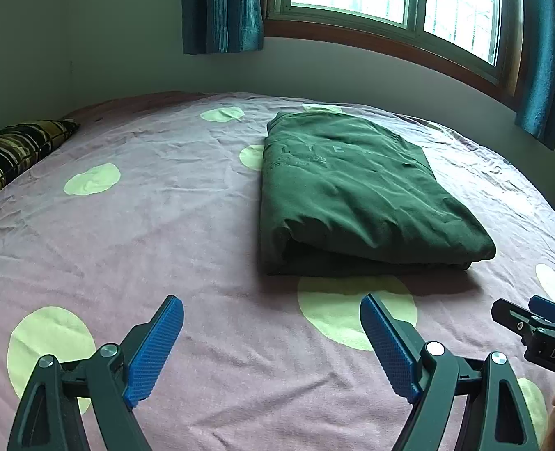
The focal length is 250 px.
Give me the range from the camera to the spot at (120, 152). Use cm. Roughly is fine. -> 42 centimetres
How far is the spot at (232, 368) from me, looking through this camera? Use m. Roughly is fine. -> 0.15 metres
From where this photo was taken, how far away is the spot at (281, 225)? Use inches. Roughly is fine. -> 8 inches
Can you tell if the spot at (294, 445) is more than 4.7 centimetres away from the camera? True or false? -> True
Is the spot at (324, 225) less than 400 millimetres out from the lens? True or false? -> True
